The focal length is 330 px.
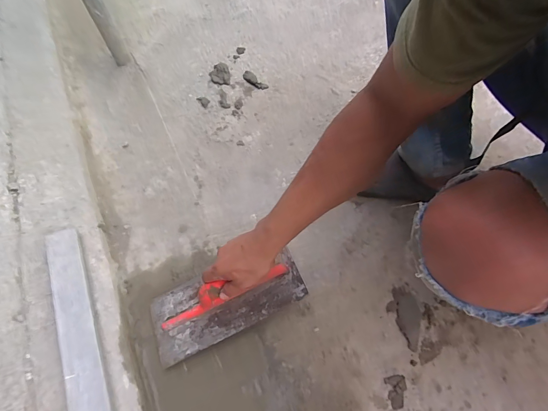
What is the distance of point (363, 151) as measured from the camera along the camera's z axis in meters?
0.383

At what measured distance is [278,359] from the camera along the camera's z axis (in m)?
0.550

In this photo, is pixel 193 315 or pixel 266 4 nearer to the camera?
pixel 193 315

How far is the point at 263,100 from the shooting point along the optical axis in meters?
0.844

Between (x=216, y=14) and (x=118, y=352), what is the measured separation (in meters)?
0.984

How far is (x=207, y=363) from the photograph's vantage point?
1.908ft

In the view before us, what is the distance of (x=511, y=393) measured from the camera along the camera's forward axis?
0.505 metres

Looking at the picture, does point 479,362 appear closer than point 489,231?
No

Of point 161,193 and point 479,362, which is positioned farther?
point 161,193

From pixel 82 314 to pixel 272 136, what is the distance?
0.526m

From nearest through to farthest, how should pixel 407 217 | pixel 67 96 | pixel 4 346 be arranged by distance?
pixel 4 346 < pixel 407 217 < pixel 67 96

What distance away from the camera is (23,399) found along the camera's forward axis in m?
0.472

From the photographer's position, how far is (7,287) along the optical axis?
0.555 m

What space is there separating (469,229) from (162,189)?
624 millimetres

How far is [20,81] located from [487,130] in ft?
3.863

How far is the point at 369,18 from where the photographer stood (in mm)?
972

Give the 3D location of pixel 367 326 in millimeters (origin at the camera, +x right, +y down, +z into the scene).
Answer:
(161, 208, 564)

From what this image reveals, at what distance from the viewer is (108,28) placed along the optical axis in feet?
2.808

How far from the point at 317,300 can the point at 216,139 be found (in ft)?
1.460

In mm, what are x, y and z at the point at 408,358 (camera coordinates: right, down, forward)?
(221, 250, 539)

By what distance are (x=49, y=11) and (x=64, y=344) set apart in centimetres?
113.7

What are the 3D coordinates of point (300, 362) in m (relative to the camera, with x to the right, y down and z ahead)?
(0.045, 0.260, 0.544)

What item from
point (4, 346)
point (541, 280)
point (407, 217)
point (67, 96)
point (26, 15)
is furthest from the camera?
point (26, 15)
